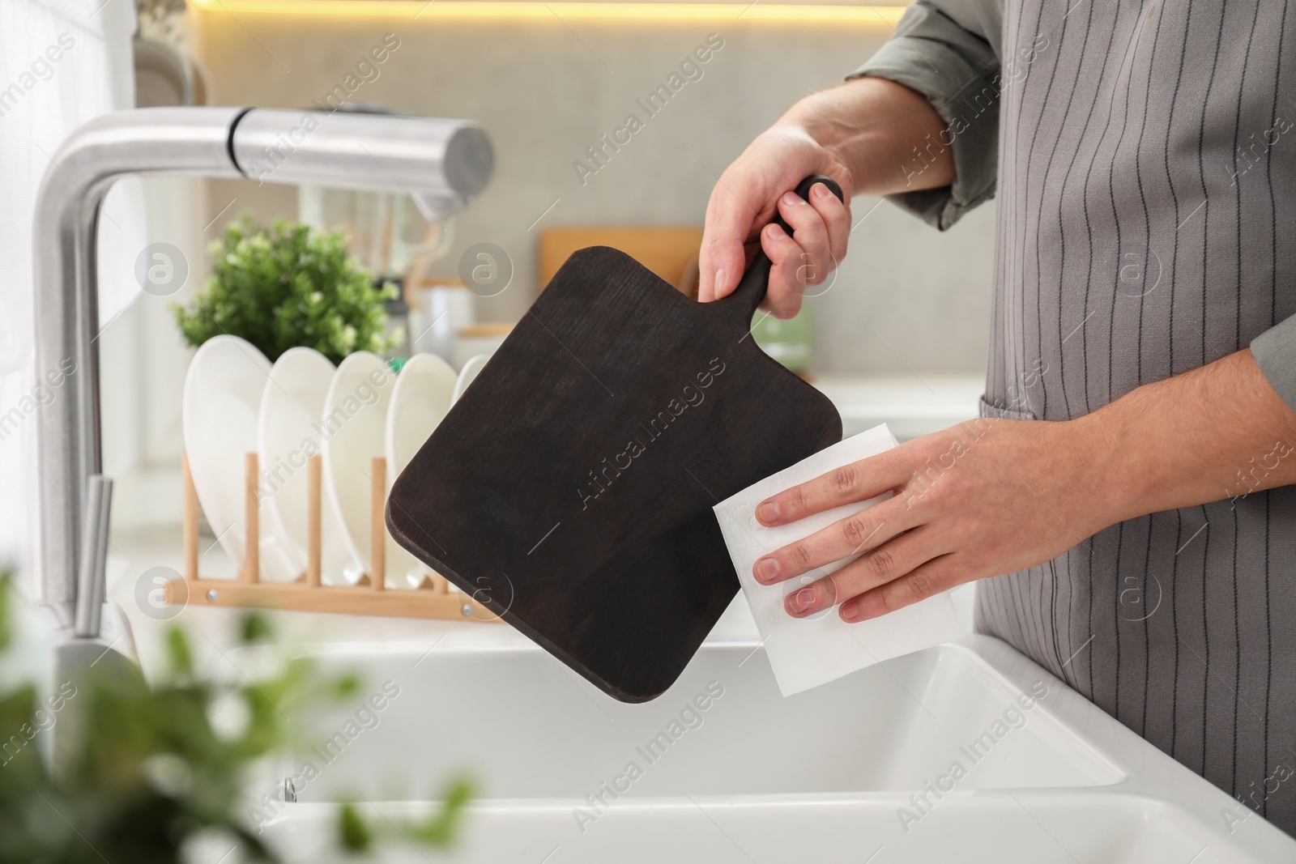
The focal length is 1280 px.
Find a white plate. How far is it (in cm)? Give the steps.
Location: (228, 444)
Edges: (213, 338), (265, 579)
Apparent size = √((265 - 213)² + (579 - 338)²) = 247 px
True size ≈ 21.9 cm
Depth = focal length · true size / apparent size = 1280 · 21.9 / 247 = 113.5 cm
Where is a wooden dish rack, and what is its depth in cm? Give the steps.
Location: (309, 580)
Edges: (185, 537), (498, 617)
Apparent size = √((498 - 185)² + (617 - 537)²) = 323 px
True size ≈ 27.1 cm
Depth = focal length · true size / apparent size = 1280 · 27.1 / 323 = 107.4 cm
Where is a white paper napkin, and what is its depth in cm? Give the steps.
Location: (826, 628)
Edges: (774, 475), (862, 667)
Apparent size = √((862 - 774)² + (667 - 475)²) = 211 px
True size ≈ 11.8 cm
Depth = focal length · true size / apparent size = 1280 · 11.8 / 211 = 71.6 cm
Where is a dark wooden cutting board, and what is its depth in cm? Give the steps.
Location: (608, 466)
Edges: (515, 624), (810, 177)
Apparent size = √((810 - 515)² + (624 - 177)²) = 536 px
True size ≈ 30.4 cm
Depth = focal length · true size / apparent size = 1280 · 30.4 / 536 = 72.6 cm
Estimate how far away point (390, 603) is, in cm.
107.5
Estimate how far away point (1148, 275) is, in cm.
73.7
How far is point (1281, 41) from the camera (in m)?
0.694
